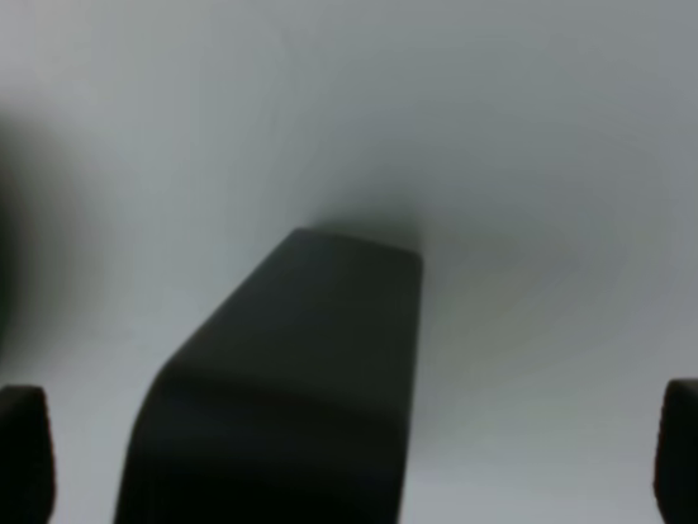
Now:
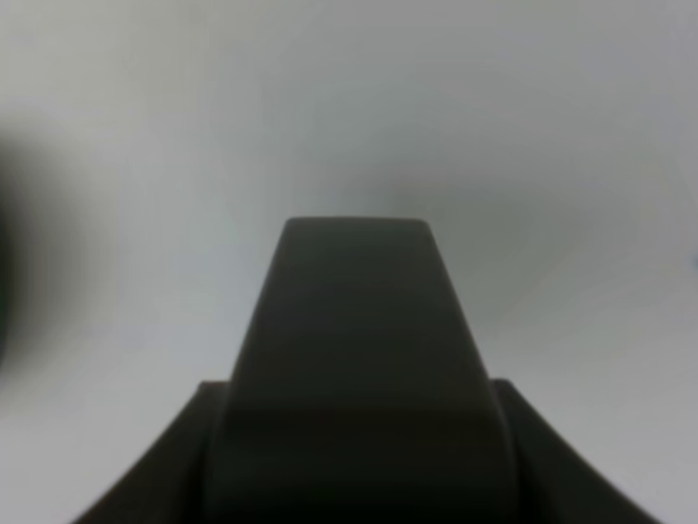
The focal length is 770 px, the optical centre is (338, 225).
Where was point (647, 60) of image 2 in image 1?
out of view
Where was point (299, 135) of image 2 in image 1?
[334, 105]
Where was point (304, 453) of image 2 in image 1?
moved
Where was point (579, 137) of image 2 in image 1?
[672, 103]
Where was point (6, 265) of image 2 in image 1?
[7, 257]
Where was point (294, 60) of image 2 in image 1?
[327, 16]
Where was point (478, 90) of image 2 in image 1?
[547, 48]
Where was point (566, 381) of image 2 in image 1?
[652, 395]
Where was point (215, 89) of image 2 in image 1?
[236, 53]
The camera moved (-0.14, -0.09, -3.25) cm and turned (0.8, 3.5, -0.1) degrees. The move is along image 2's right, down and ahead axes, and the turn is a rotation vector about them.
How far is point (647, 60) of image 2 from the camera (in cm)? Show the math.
In image 1: out of view, so can't triangulate
Depth by eye ≈ 21.4 cm
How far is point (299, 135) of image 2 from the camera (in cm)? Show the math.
In image 1: (334, 105)
Lens distortion: small
Corrected for the turn = (334, 105) rotated by (-0.8, -3.5, 0.1) degrees = (287, 116)
Parallax in y = 116 - 135 = -19 px
Pixels from centre = 116 - 225 = -109 px
Depth = (focal length * move down - pixels from centre * move ahead) / parallax = (770 * (-0.09) - (-109) * (-3.25)) / (-19) = (-69.3 - 354.25) / (-19) = -423.55 / (-19) = 22.3 cm
